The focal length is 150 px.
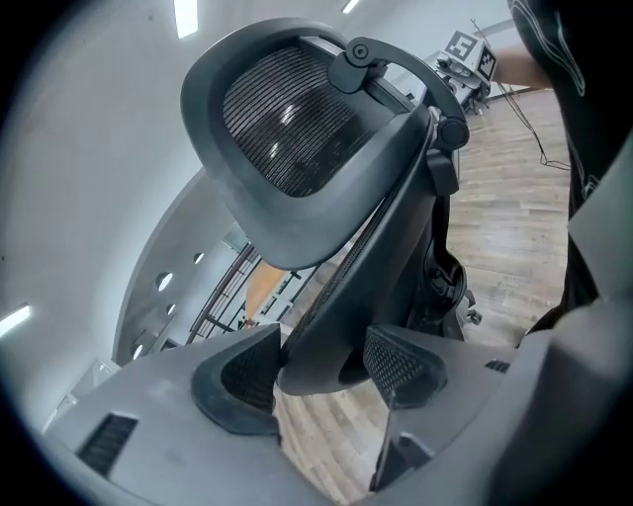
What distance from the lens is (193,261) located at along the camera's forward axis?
14.526ft

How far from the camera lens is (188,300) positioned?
4.430 metres

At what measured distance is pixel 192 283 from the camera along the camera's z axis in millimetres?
4511

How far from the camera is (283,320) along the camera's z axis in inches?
77.87

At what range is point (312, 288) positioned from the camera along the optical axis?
2.042 metres
